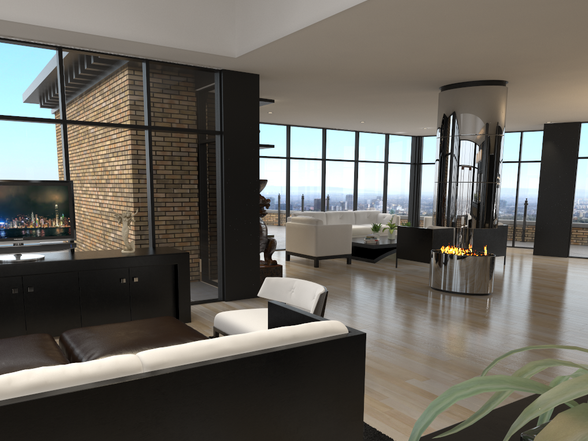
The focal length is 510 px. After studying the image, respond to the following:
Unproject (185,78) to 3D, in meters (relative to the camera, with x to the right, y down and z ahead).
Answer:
(-1.22, -1.59, 5.92)

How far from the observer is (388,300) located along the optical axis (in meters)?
6.39

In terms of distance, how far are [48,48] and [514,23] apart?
4255 mm

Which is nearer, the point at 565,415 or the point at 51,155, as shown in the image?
the point at 565,415

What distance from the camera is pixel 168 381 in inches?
70.6

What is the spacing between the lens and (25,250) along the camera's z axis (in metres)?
4.65

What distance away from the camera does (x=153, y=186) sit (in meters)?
5.77

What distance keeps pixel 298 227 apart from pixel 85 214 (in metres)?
4.60

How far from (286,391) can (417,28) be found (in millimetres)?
3495

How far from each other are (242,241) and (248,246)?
103 millimetres

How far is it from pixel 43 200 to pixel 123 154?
44.0 inches

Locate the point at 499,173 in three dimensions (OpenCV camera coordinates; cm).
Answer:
(264, -59, 663)

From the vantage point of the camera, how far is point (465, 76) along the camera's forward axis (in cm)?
633

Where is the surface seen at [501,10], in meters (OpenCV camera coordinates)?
(1.56, -1.57, 4.02)

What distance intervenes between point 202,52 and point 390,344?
343cm

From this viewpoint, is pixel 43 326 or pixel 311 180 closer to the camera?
pixel 43 326

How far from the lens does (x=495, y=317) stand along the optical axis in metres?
5.59

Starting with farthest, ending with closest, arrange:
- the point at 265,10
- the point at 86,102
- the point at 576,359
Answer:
the point at 86,102 → the point at 265,10 → the point at 576,359

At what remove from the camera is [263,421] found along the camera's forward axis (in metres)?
2.03

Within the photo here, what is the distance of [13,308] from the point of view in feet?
14.5

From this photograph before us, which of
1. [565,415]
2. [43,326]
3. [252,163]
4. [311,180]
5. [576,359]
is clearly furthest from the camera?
[311,180]

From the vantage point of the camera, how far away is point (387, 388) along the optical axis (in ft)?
11.6

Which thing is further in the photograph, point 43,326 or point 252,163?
point 252,163
